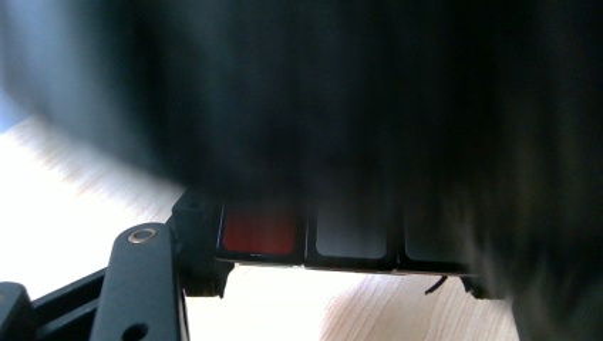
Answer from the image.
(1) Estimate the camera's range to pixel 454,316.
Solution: 15.4 cm
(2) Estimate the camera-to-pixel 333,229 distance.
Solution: 8.3 cm
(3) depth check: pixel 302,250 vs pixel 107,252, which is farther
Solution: Pixel 107,252
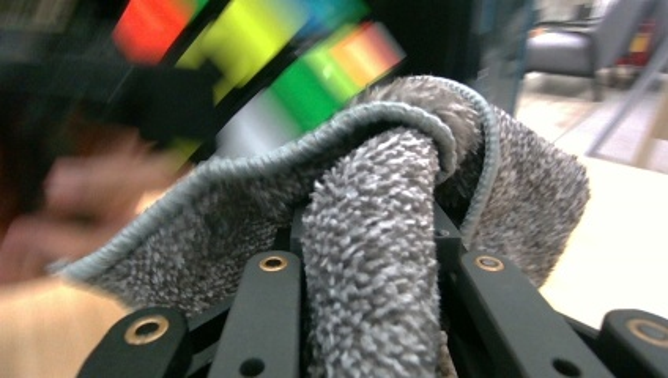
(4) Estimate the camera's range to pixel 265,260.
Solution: 7.6 cm
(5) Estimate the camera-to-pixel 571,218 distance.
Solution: 12.7 cm
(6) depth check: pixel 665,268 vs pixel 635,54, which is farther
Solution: Pixel 635,54
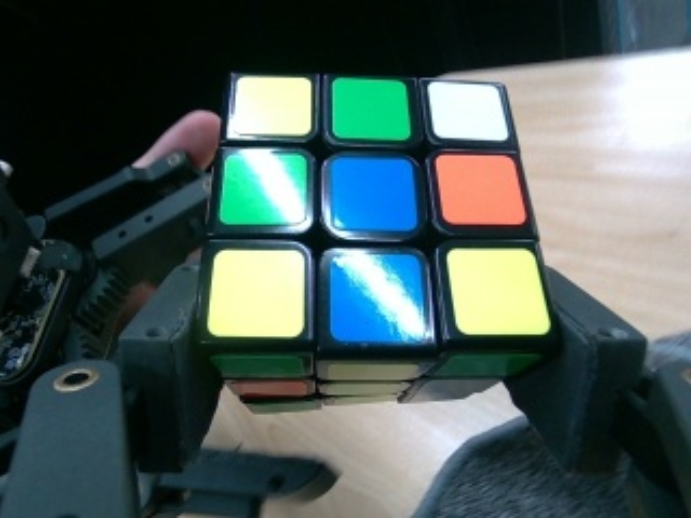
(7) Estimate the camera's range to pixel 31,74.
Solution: 86.6 cm
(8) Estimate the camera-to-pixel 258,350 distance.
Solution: 7.0 cm
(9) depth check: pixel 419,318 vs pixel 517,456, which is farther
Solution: Pixel 517,456
